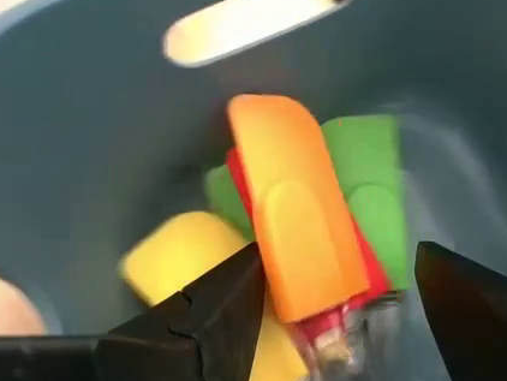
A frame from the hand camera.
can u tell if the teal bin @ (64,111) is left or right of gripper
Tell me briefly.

To center on the teal bin @ (64,111), the arm must translate left.

